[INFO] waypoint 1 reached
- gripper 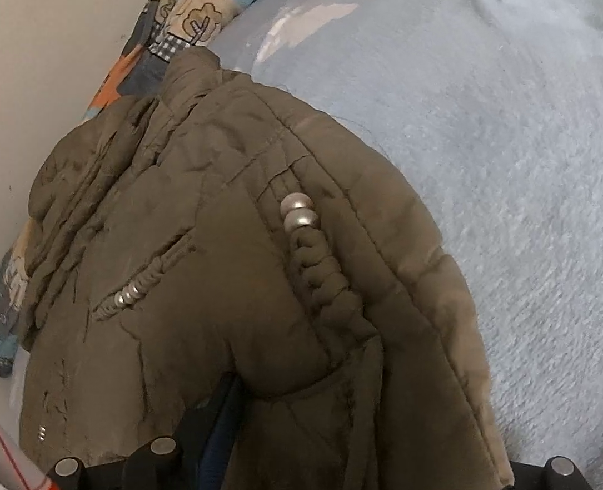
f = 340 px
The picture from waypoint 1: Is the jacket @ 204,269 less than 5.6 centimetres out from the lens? no
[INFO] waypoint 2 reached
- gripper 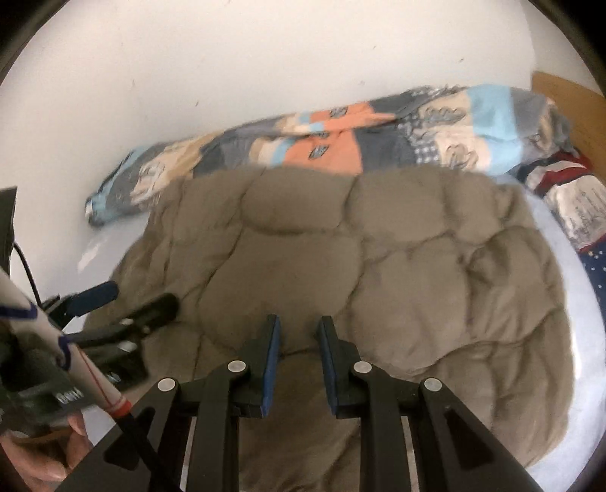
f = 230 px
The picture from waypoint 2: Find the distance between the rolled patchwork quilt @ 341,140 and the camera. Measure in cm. approximately 45.7 centimetres
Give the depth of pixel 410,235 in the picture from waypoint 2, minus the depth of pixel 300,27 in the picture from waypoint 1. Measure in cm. -14.9 centimetres
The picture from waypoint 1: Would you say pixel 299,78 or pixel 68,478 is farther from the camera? pixel 299,78
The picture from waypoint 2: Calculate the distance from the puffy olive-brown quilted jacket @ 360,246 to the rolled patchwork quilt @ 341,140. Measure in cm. approximately 38.2 centimetres
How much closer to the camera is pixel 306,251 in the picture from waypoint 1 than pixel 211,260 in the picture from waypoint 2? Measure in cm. 7.4 centimetres
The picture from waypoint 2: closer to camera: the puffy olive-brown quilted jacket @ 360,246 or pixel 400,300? pixel 400,300
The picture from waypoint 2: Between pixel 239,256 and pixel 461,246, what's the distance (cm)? approximately 18.1 centimetres
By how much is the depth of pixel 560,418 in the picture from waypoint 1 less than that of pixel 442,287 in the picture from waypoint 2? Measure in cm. 7.3 centimetres
